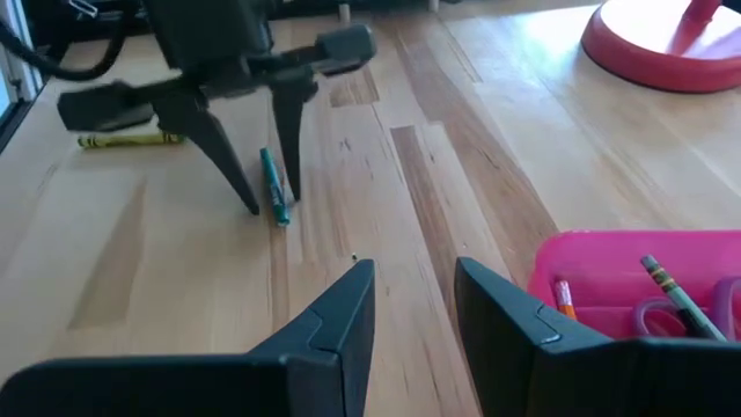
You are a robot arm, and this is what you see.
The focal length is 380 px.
[INFO] the yellow crayon seen at (127, 140) offset from gripper (L/R): 0.215 meters left.
[INFO] the yellow crayon seen at (127, 140) depth along approach from the jaw tips: 0.207 meters.
